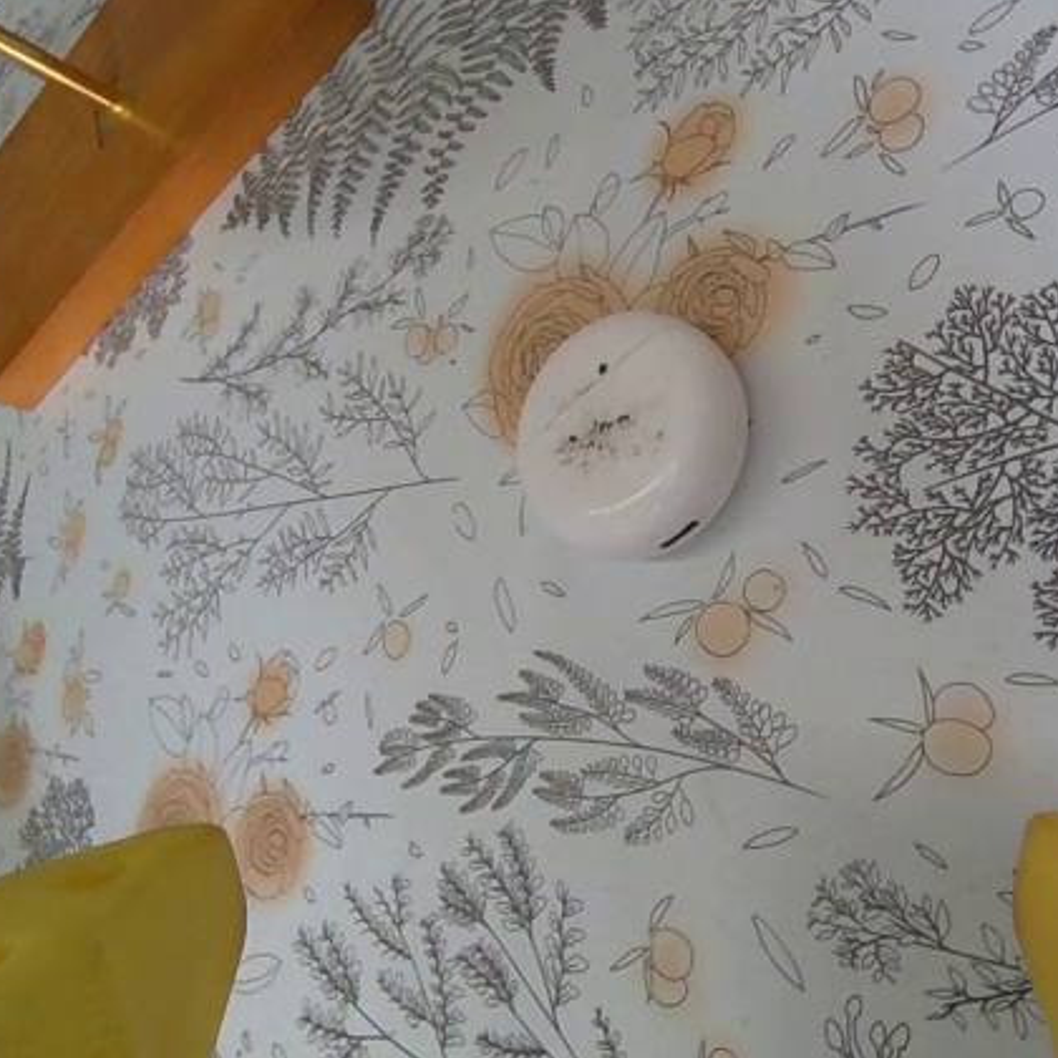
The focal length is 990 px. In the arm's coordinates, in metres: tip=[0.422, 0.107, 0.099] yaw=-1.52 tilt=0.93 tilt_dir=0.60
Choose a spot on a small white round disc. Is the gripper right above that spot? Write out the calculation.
Small white round disc: pixel (636, 419)
Going straight down, the gripper lands at: (924, 844)
Offset right in the picture ≈ -0.038 m
Offset up in the picture ≈ 0.076 m
Picture right, in the arm's axes = (cos(yaw), sin(yaw)) = (cos(-1.52), sin(-1.52)) = (0.051, -0.999)
Picture up, in the arm's axes = (-sin(yaw), cos(yaw)) = (0.999, 0.051)
Move = offset right × picture right + offset up × picture up = -0.038 × (0.051, -0.999) + 0.076 × (0.999, 0.051) = (0.074, 0.042) m
New position = tip + move = (0.422, 0.107) + (0.074, 0.042) = (0.496, 0.149) m
Distance to move = √(0.074² + 0.042²) = 0.085 m
Lined up (within 0.02 m)? 0.085 ≥ 0.02, so no
